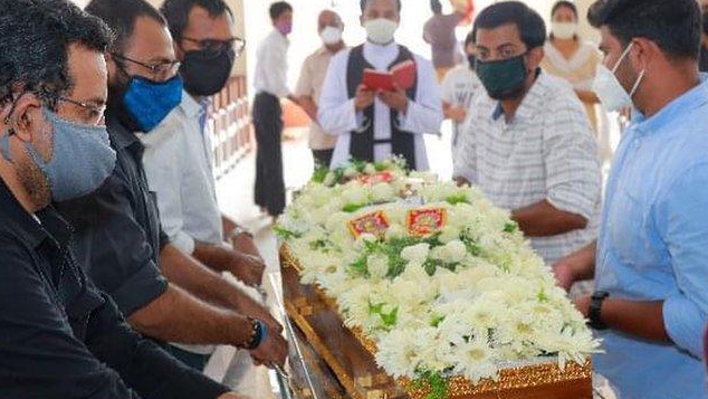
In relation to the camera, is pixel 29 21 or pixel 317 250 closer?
pixel 29 21

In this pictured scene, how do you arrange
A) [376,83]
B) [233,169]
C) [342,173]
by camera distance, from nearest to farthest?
1. [342,173]
2. [376,83]
3. [233,169]

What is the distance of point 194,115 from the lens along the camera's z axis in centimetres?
406

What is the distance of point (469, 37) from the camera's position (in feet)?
27.0

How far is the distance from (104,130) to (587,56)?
28.4 ft

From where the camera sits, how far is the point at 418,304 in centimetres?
251

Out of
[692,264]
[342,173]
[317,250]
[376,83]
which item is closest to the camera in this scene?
[692,264]

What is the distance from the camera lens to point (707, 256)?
267 cm

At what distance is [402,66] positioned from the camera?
20.3 ft

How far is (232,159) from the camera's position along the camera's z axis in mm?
14342

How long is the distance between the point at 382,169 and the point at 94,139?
2.14m

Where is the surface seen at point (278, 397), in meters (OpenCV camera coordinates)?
(-0.21, 0.56, 3.07)

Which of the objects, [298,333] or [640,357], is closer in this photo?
[640,357]

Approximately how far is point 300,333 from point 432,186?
2.19 ft

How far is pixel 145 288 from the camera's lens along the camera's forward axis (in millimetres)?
2878

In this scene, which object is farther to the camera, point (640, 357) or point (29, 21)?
point (640, 357)

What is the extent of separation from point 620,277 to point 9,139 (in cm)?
179

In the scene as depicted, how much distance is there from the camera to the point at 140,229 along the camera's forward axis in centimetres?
295

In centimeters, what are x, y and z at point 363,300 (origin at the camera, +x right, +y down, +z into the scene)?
(2, 24, 264)

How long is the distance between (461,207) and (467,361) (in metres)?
1.03

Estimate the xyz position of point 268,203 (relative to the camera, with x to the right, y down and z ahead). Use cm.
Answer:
(-83, 4, 1062)

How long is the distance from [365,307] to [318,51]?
6836mm

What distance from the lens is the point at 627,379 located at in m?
2.92
